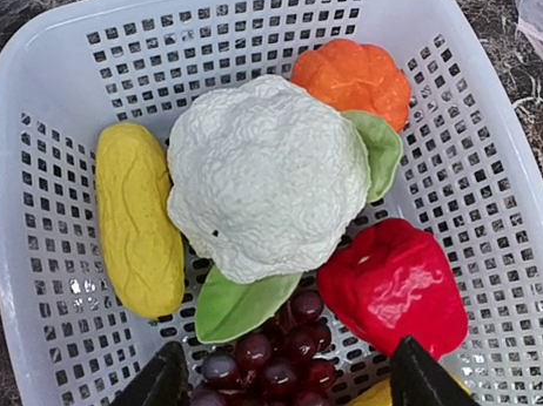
Could you tell me how far to the left or right the cauliflower is from the fingers?
0.8 centimetres to the left.

Could you tell me how far to the left or right the red pepper is from the fingers?
A) 5.2 centimetres to the left
B) 5.2 centimetres to the right
B) 5.2 centimetres to the right

The cauliflower relative to the end effector axis, up/down, as seen from the wrist camera?
0.7 centimetres up.

Along the approach direction, how far must the gripper still advance to reach the red pepper?
A) 17.6 centimetres
B) 8.3 centimetres
B) 8.3 centimetres

if the hand moves 5 centimetres straight ahead, does it still fall short of the cauliflower
A) Yes
B) No
A) Yes

